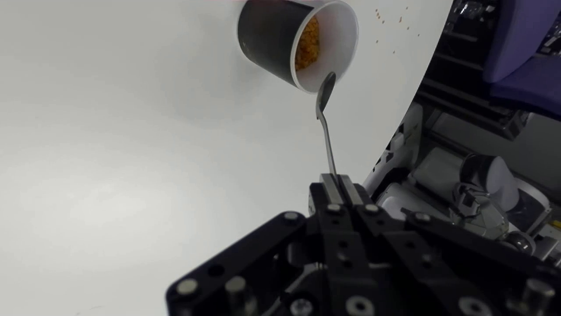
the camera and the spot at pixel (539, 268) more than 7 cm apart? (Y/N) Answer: Y.
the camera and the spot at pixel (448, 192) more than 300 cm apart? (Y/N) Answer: N.
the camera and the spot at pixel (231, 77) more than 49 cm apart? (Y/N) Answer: N.
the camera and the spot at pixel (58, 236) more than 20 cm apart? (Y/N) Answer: Y.
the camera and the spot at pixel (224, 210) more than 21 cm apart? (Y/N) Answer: Y.
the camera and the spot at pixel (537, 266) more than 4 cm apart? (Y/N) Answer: Y.
